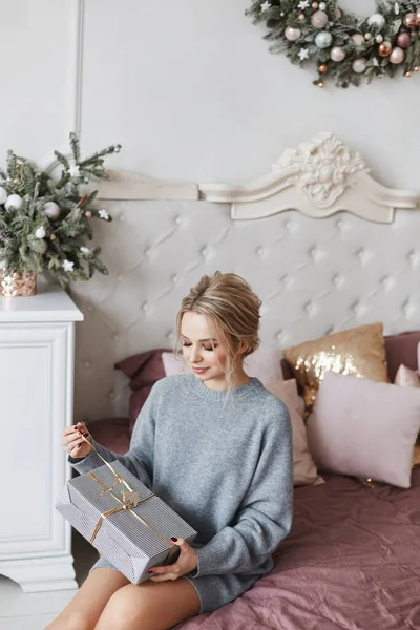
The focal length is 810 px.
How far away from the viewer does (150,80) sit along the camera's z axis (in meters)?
2.60

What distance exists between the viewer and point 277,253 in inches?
110

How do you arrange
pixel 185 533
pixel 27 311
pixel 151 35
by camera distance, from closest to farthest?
pixel 185 533 < pixel 27 311 < pixel 151 35

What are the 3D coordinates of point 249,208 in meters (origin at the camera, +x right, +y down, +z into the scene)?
(0.13, -0.36, 2.74)

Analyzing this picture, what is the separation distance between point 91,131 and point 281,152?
66cm

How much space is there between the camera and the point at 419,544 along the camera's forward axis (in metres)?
2.04

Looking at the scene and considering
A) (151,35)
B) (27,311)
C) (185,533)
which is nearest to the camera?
(185,533)

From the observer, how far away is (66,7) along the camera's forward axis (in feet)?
8.14

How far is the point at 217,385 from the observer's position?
1.81 metres

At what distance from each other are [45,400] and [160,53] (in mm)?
1168

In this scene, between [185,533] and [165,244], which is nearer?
[185,533]

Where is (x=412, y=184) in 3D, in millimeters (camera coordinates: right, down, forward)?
(740, -478, 2969)

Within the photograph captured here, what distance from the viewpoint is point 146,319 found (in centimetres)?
272

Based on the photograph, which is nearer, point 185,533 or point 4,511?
point 185,533

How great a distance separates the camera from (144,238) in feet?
8.71

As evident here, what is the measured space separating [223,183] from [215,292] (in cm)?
110

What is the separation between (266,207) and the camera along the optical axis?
2.75m

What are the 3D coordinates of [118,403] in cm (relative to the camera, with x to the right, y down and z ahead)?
(-31, 30, 275)

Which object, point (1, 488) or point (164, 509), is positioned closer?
point (164, 509)

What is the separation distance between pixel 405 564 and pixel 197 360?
73 cm

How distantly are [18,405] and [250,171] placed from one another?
3.68ft

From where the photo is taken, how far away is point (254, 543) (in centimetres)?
169

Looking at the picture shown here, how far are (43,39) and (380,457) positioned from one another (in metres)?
1.62
